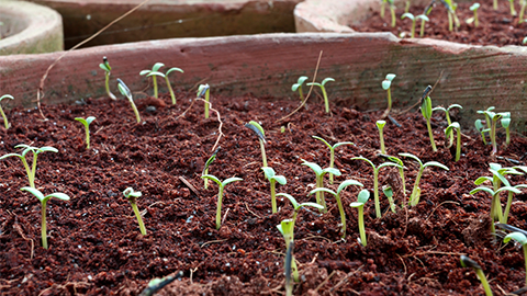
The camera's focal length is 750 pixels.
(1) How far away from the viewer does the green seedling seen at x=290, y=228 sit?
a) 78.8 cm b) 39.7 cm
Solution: b
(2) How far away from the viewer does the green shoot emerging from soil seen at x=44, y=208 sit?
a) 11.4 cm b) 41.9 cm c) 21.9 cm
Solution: b
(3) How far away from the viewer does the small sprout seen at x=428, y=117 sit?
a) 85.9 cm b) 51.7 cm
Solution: b
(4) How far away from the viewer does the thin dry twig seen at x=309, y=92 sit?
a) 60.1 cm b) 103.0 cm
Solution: a
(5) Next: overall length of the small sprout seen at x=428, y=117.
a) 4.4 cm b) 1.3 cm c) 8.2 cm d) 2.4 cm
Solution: a
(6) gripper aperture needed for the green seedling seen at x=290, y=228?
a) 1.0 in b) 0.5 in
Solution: a
